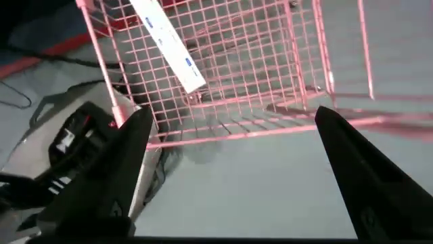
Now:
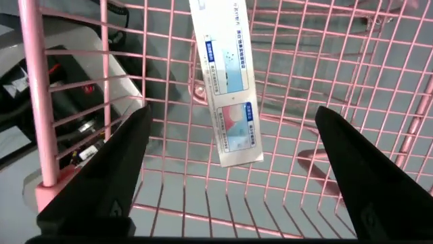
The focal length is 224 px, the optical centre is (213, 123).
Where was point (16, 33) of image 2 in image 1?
[57, 105]
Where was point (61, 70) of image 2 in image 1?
[92, 118]
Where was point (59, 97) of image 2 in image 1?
[94, 139]
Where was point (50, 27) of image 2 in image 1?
[77, 93]
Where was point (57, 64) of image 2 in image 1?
[88, 116]
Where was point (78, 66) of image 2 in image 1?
[102, 111]
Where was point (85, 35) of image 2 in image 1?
[101, 88]
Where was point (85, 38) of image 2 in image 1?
[101, 90]
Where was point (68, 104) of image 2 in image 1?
[102, 143]
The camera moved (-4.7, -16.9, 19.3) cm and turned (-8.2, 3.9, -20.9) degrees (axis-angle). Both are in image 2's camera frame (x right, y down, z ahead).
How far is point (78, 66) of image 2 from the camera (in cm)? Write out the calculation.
Same point in image 1: (102, 111)
Lens distortion: small
Without the rotation = (102, 111) rotated by (8.2, -3.9, 20.9) degrees = (97, 33)
Parallax in y = 33 - 66 = -33 px
Pixels from centre = 33 - 123 = -90 px
Depth = (focal length × move down - pixels from centre × move ahead) / parallax = (224 × (-16.9) - (-90) × 19.3) / (-33) = (-3785.6 - (-1737)) / (-33) = -2048.6 / (-33) = 62.1 cm
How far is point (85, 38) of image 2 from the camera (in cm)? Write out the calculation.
Same point in image 1: (101, 90)
Lens distortion: small
Without the rotation = (101, 90) rotated by (8.2, -3.9, 20.9) degrees = (103, 11)
Parallax in y = 11 - 38 = -27 px
Pixels from centre = 11 - 123 = -112 px
Depth = (focal length × move down - pixels from centre × move ahead) / parallax = (224 × (-16.9) - (-112) × 19.3) / (-27) = (-3785.6 - (-2161.6)) / (-27) = -1624 / (-27) = 60.1 cm
